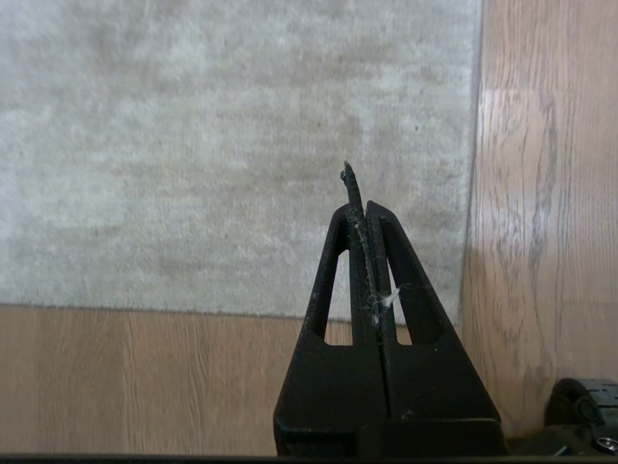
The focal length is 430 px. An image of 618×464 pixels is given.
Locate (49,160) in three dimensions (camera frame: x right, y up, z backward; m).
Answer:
(-0.375, 0.104, -0.628)

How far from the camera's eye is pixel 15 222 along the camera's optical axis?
0.637 m

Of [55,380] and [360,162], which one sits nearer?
[360,162]

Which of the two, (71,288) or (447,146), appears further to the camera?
(71,288)

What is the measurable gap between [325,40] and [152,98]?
0.258m

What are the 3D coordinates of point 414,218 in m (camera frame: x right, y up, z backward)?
(0.148, 0.018, -0.588)

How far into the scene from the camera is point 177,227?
0.616 metres

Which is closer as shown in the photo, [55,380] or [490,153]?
[490,153]

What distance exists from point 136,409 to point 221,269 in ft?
0.829

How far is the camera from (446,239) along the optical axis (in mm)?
586

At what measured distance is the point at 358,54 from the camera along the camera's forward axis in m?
0.591

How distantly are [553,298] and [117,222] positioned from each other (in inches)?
25.17

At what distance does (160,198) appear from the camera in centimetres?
61.7

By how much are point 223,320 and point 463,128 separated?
0.438 m

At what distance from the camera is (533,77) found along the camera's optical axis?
1.916 feet

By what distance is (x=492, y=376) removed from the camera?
600 mm

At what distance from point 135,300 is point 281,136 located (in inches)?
12.50

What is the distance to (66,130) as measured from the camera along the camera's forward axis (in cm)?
62.4

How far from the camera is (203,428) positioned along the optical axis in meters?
0.633

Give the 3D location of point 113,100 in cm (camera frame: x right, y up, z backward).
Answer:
(-27.8, 18.8, -61.7)

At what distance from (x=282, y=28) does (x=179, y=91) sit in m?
0.170
